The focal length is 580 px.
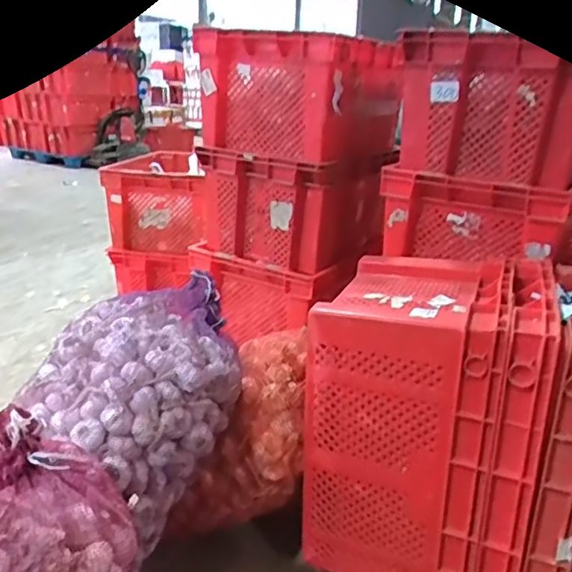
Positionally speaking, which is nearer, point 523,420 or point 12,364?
point 523,420

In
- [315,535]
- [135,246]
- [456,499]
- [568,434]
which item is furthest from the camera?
[135,246]

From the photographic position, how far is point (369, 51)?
5.428 feet

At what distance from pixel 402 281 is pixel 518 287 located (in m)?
0.25

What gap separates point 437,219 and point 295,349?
55.2cm

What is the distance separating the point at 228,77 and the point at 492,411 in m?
1.20

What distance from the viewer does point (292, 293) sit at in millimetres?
1711

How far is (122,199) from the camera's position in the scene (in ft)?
7.58

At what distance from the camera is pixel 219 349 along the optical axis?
1056 millimetres

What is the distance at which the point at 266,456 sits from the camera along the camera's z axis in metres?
1.08

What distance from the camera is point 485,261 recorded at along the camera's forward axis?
1232mm

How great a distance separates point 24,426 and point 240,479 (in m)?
0.53

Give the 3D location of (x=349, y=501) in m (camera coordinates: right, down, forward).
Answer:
(0.118, 0.397, 1.067)

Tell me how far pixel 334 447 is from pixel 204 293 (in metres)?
0.40

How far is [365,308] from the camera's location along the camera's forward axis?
1101 mm

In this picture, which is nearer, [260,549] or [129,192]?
[260,549]

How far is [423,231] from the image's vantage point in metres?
1.52

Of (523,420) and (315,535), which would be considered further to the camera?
(315,535)

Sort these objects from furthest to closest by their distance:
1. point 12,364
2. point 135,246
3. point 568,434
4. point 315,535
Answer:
point 135,246 > point 12,364 > point 315,535 > point 568,434

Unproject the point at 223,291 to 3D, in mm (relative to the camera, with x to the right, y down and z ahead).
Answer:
(-199, 18, 1853)

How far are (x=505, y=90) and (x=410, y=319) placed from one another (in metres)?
0.71

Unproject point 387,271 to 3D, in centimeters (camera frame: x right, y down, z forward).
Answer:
(22.6, -3.3, 129.6)

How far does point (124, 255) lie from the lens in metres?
2.35
